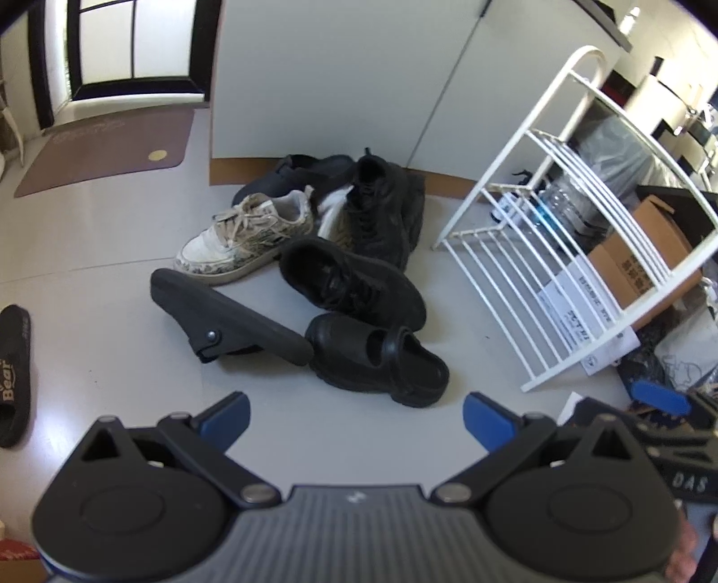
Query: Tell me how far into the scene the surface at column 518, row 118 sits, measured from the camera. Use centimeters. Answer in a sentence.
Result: The z-distance from the camera to the surface at column 518, row 118 is 69.1 centimeters.
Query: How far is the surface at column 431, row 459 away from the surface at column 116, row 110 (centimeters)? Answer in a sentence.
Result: From the surface at column 431, row 459 to the surface at column 116, row 110 it is 143.0 centimeters.
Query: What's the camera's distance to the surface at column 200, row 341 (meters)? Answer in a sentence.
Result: In this image, the depth of the surface at column 200, row 341 is roughly 0.439 meters.
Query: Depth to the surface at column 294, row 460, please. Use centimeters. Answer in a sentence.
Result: Along the camera's viewing axis, the surface at column 294, row 460 is 47.1 centimeters out.
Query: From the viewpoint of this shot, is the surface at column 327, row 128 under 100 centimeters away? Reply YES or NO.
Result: YES
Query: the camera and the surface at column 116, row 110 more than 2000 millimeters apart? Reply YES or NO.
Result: NO
